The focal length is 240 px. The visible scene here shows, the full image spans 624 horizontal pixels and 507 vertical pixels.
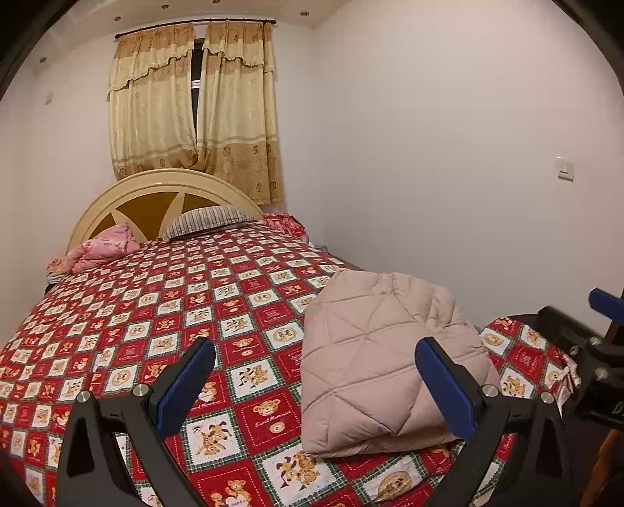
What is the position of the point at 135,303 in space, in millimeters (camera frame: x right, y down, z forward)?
(-597, 115, 633)

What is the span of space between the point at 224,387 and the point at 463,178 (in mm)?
1356

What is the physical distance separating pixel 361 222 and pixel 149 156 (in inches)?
72.72

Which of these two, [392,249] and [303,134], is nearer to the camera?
[392,249]

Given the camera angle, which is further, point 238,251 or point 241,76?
point 241,76

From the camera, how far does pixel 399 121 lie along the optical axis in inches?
49.50

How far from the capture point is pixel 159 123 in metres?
1.36

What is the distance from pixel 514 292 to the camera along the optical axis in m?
0.93

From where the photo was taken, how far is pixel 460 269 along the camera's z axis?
4.037ft

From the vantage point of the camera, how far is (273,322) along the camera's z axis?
54.9cm

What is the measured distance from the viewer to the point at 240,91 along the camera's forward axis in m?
1.56

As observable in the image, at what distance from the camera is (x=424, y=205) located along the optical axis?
1336 mm

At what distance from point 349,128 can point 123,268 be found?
1828mm

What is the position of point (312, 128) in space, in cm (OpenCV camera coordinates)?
(-2.4, -133.8, 200.6)

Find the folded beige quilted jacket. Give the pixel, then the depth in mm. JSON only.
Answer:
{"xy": [384, 351], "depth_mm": 274}

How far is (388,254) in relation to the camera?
174.3 centimetres

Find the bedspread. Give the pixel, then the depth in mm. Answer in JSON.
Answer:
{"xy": [156, 308], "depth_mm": 592}

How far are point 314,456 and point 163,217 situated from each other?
75.47 inches

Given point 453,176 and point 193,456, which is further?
point 453,176
